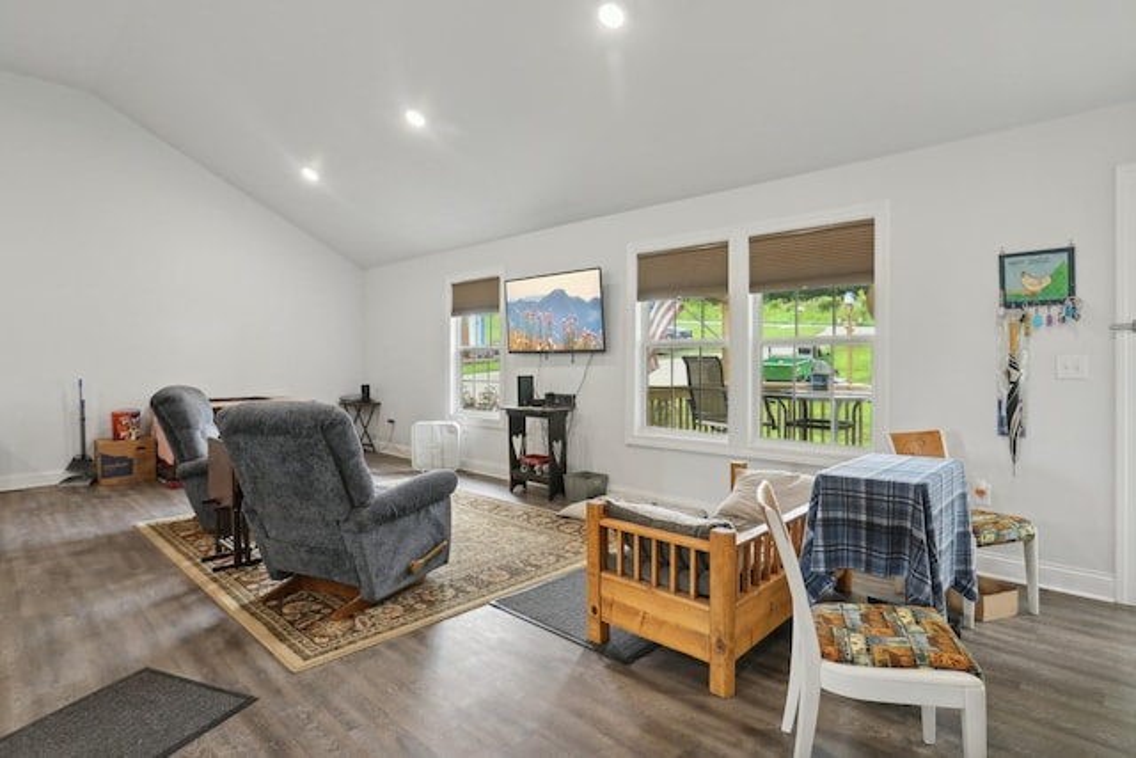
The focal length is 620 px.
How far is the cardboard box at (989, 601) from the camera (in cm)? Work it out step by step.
Opposite edges: (946, 598), (1020, 598)
True size ≈ 34.3 cm
Apparent size = 1020 − 946 = 74 px
Distance from the camera = focal length × true size / apparent size = 620 × 34.3 / 74 = 287.4 cm
